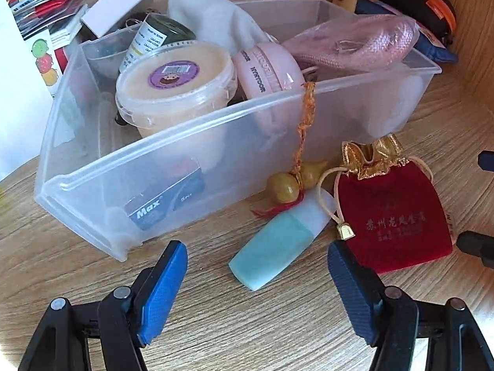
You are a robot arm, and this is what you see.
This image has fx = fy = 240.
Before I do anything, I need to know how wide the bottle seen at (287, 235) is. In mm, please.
Approximately 24 millimetres.
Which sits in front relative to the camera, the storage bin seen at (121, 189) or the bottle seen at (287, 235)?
The storage bin.
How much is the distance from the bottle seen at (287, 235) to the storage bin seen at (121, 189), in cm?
Approximately 8.4 centimetres.
